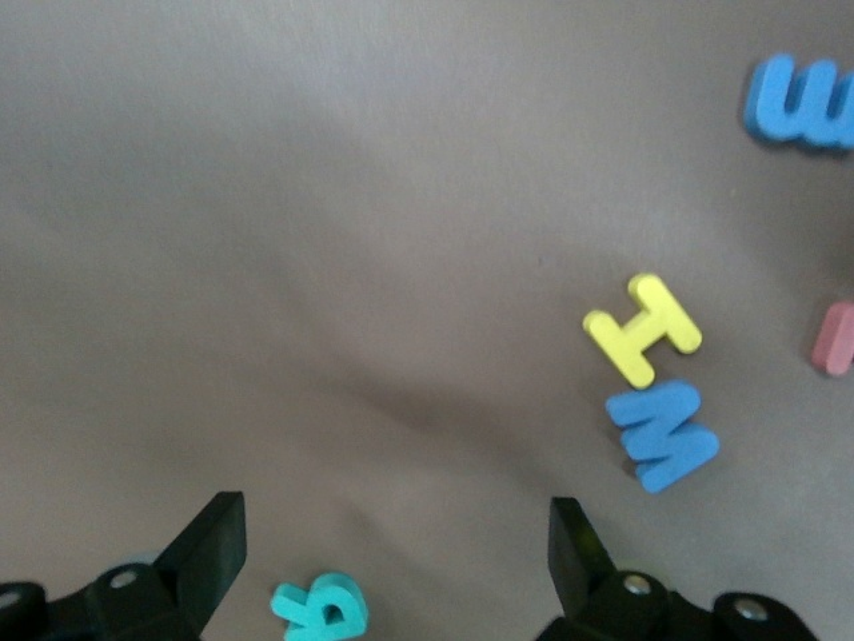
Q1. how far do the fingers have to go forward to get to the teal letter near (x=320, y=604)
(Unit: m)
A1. 0.035

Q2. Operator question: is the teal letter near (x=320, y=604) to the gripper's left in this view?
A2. Yep

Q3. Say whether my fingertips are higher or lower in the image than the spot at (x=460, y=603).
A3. Higher

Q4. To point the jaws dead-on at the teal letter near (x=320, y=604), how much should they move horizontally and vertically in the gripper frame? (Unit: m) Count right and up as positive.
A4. (-0.034, -0.051)

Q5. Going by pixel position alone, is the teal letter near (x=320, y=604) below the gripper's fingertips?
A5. Yep

